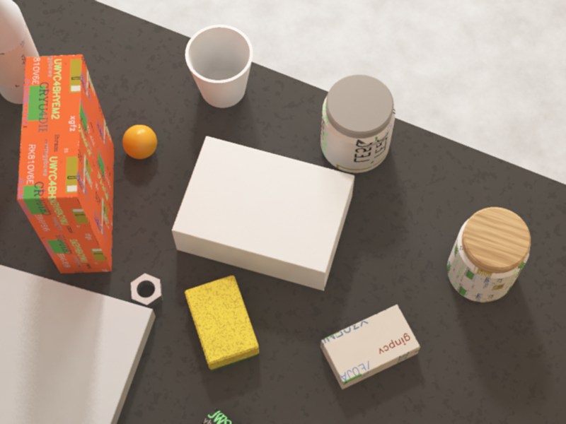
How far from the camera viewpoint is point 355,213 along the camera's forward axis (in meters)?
1.220

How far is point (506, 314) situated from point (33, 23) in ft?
2.224

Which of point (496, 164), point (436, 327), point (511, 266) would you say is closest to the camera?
point (511, 266)

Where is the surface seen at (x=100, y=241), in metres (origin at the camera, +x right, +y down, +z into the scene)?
(-0.194, 0.031, 1.123)

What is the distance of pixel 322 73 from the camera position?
2070mm

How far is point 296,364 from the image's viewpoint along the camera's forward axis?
115.1cm

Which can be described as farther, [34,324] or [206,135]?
[206,135]

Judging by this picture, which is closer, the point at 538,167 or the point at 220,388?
the point at 220,388

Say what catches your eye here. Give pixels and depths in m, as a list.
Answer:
- box [263,213]: 1.155 m

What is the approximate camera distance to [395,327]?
1.137 m

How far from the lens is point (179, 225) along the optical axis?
1150 millimetres

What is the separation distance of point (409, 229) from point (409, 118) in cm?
84.9

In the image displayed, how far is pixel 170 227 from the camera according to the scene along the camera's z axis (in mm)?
1214

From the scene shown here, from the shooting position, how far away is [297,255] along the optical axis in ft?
3.726

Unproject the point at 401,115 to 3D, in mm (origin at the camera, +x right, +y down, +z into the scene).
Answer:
(228, -186, 2033)

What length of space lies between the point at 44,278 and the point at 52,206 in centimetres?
16.8

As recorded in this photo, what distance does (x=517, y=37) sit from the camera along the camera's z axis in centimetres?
210.0

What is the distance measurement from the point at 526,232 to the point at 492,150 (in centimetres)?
92.9
